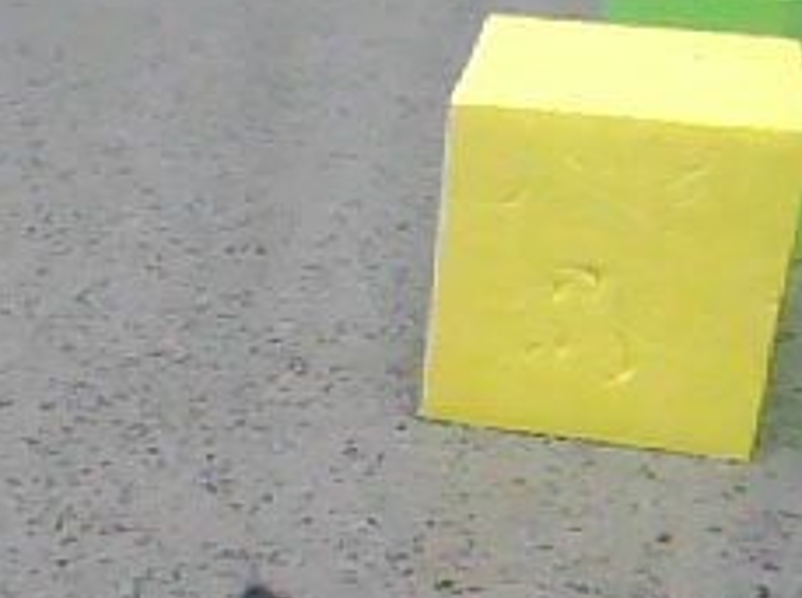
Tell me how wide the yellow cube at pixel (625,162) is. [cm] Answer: 5.9 cm
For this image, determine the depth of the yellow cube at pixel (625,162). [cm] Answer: 28.9 cm
